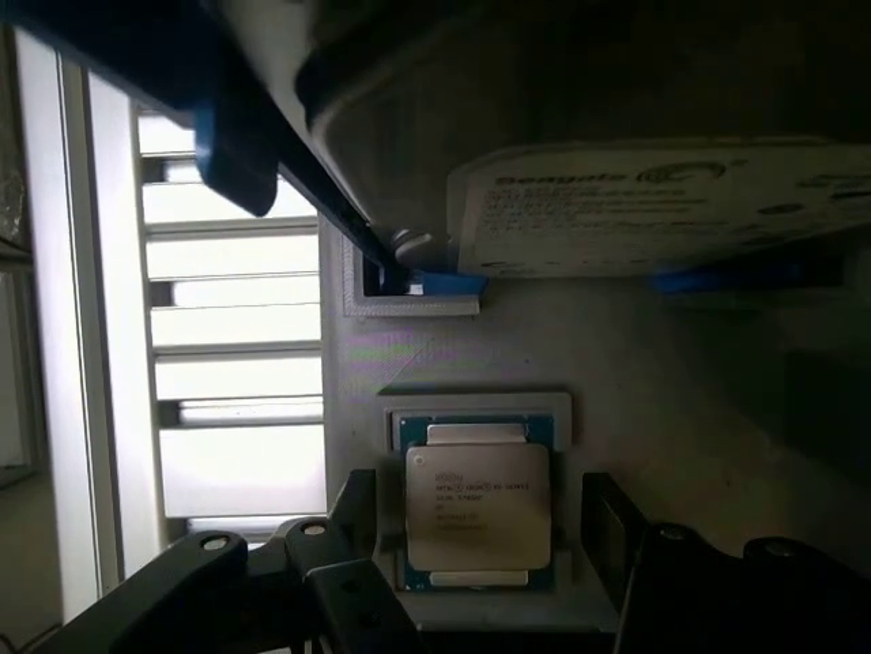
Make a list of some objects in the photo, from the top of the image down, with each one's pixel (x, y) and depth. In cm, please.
- blue plastic bracket: [178, 57], 3.2 cm
- blue plastic bracket: [776, 270], 13.8 cm
- white slatted panel: [236, 338], 17.5 cm
- silver computer processor: [486, 506], 15.4 cm

